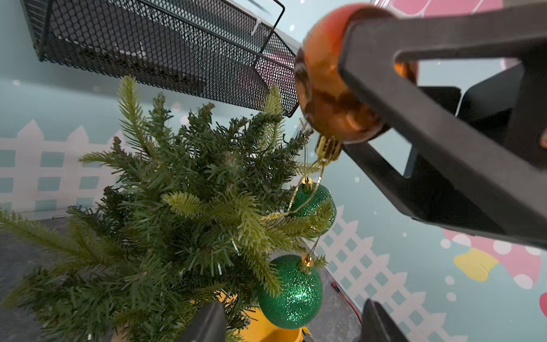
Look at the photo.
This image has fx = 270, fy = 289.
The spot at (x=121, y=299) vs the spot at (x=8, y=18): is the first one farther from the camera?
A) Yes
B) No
B)
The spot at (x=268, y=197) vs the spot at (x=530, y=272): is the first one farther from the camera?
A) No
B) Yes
A)
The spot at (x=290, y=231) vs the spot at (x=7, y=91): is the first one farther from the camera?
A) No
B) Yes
A)
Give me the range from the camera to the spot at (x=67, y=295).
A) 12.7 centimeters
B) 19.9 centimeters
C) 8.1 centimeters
B)
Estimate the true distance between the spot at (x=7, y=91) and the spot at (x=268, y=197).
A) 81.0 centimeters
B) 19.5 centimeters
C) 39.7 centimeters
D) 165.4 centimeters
C)
